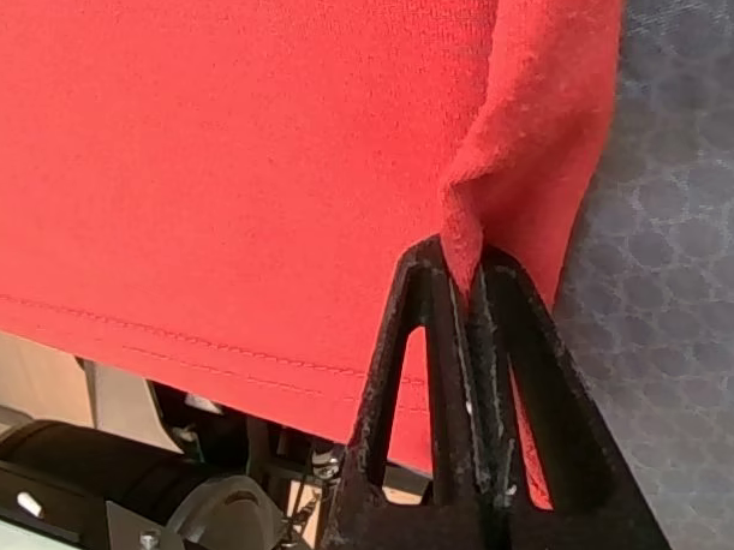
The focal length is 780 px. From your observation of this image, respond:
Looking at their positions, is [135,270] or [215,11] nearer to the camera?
[215,11]

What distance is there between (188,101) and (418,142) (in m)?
0.045

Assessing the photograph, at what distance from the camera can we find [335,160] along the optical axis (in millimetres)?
133

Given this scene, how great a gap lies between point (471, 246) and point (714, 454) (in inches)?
2.63

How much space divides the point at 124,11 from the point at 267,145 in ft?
0.111

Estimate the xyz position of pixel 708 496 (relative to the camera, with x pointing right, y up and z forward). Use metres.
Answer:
(0.066, -0.043, 0.148)

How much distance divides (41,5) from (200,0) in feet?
0.120

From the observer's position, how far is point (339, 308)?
15.3 centimetres

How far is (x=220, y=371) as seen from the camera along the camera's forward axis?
182 mm

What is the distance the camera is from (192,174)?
0.150 metres

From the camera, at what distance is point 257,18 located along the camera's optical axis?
0.124m

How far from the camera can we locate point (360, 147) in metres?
0.129

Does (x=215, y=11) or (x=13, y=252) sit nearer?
(x=215, y=11)

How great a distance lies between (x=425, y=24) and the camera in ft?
0.368

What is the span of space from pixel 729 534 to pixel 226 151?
4.85 inches

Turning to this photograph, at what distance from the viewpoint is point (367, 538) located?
77mm

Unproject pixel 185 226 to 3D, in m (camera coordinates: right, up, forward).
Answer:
(-0.037, 0.010, 0.160)

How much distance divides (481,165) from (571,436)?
0.136 ft

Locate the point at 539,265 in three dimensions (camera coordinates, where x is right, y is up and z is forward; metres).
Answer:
(0.029, 0.002, 0.130)

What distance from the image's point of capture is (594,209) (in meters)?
0.124
